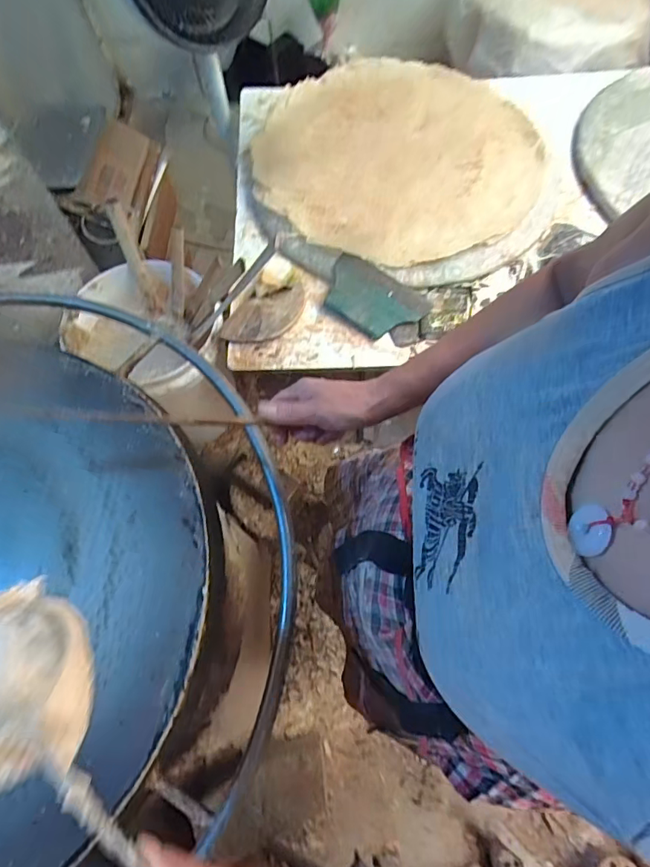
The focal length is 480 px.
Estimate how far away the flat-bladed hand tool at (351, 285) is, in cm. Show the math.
Edge pixels: (274, 237), (416, 324)
Actual span across the line of sight ≈ 30.6 cm
Span in the image = sqrt((416 - 274)^2 + (324 - 237)^2) = 167 px
Depth = focal length * actual span / span in the image = 480 * 30.6 / 167 = 88.0 cm
